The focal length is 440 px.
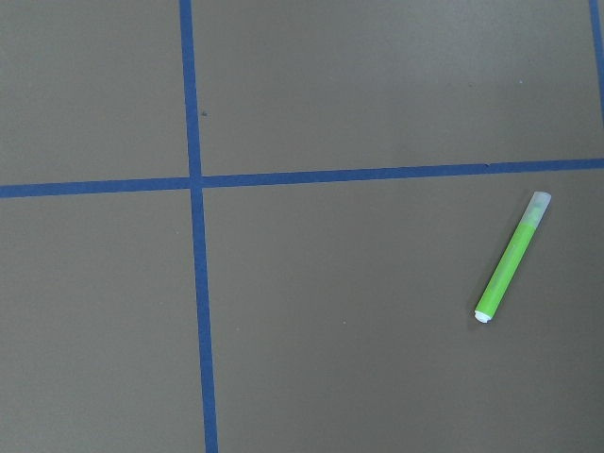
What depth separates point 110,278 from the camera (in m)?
0.360

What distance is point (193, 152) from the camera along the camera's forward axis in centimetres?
37.6

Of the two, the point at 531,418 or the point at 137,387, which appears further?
the point at 531,418

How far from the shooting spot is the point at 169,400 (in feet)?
1.181

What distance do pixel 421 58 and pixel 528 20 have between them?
12.2 centimetres

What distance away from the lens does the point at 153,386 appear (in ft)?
1.178

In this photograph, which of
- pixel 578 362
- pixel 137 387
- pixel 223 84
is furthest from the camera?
pixel 578 362

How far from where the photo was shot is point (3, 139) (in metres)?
0.356

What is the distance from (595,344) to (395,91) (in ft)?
1.006

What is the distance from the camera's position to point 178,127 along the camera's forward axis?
0.376 metres

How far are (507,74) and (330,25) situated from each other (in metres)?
0.177

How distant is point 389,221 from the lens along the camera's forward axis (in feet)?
1.299

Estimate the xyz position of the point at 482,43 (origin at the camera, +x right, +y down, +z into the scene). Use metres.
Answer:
(0.174, -0.178, 0.421)

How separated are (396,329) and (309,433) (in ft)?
0.383

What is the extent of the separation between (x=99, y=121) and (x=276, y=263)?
19.1cm

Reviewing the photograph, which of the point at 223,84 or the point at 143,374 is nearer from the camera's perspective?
the point at 143,374

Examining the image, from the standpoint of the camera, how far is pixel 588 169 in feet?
1.404

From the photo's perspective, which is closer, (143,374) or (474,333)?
(143,374)

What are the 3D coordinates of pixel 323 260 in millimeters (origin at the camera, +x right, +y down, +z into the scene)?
(19, 29, 385)

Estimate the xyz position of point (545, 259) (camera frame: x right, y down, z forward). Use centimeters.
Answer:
(23.0, 2.9, 41.5)

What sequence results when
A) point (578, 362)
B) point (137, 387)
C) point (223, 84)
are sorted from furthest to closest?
point (578, 362), point (223, 84), point (137, 387)

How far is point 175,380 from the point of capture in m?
0.362

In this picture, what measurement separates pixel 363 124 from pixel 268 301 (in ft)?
0.593
